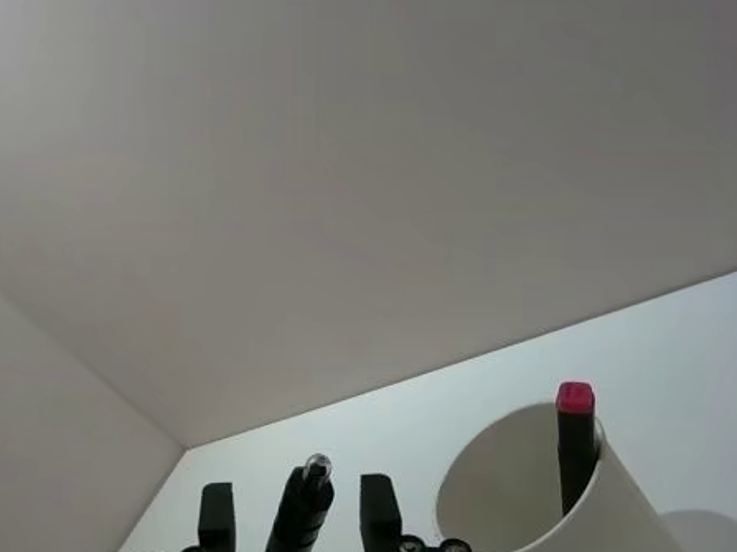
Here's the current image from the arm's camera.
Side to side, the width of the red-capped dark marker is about 1.5 centimeters.
